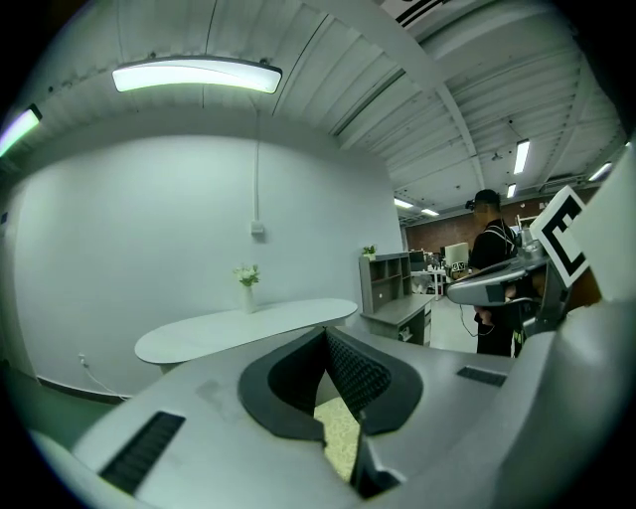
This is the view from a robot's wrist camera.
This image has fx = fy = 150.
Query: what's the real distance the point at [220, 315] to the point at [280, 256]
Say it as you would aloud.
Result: two feet
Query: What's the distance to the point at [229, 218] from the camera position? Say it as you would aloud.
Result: three feet
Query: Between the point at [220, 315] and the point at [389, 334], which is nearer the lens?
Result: the point at [220, 315]
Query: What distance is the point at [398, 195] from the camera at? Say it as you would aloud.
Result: eleven feet
